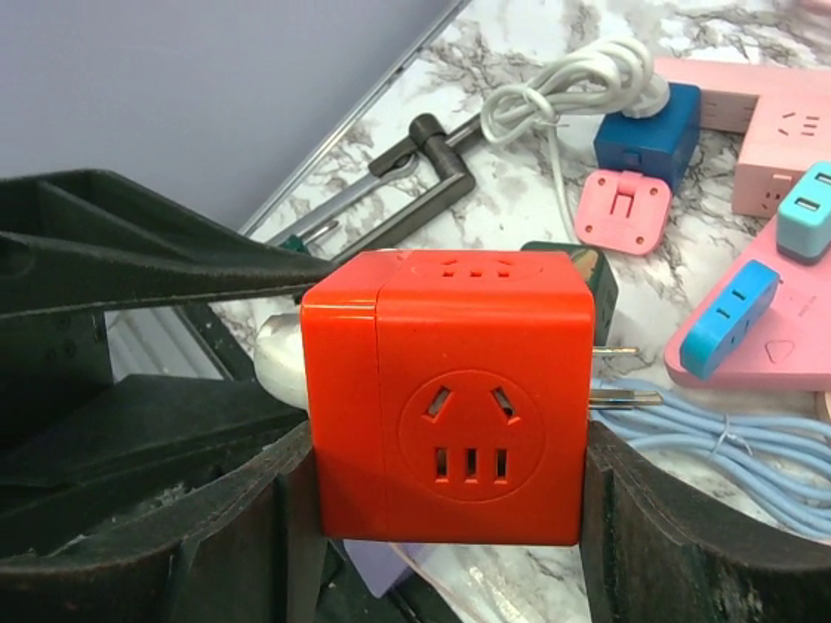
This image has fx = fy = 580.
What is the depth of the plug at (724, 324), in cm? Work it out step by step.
Physical size ≈ 6.7 cm
Opposite edges: (687, 369), (771, 269)
Apparent size = √((771 - 687)² + (369 - 269)²) = 131 px
Depth = focal length × physical size / apparent size = 580 × 6.7 / 131 = 29.7 cm
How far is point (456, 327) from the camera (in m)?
0.112
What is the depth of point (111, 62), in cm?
47.8
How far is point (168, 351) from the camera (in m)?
0.588
